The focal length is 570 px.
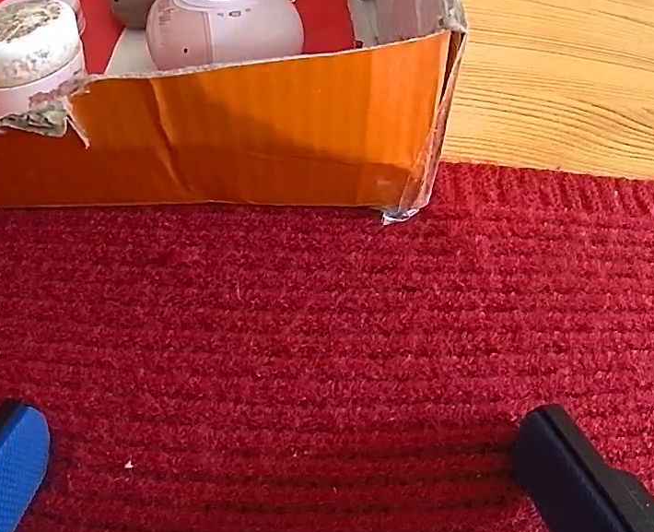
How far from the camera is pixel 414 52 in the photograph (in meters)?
0.101

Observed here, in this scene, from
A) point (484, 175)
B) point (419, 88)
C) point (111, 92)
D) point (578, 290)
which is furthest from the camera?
point (484, 175)

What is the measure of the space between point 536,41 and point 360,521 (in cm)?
19.8

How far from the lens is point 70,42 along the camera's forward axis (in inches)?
5.52

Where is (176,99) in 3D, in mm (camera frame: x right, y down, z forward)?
(-26, -29, 93)

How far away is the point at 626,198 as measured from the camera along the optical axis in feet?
0.517

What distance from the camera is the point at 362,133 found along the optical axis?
0.114m

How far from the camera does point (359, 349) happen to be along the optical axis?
12.3cm

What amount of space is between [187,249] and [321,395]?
4.8 centimetres

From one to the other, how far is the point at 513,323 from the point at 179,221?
0.280ft

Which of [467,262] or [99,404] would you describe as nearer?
[99,404]

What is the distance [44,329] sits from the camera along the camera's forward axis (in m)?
0.118

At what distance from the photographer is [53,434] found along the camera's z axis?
0.344 feet

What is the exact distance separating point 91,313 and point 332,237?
0.199 ft

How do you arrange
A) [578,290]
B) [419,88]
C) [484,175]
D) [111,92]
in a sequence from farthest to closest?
[484,175] → [578,290] → [419,88] → [111,92]

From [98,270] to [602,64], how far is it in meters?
0.210

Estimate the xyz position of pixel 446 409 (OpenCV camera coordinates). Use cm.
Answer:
(2.5, 3.0, 11.6)

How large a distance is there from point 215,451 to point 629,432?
0.092m

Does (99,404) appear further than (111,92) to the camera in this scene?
Yes

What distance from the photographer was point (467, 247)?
141 millimetres

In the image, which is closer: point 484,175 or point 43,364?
point 43,364

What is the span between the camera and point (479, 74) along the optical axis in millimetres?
194

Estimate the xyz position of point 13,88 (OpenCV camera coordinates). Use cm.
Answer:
(-8.6, -4.9, 13.5)
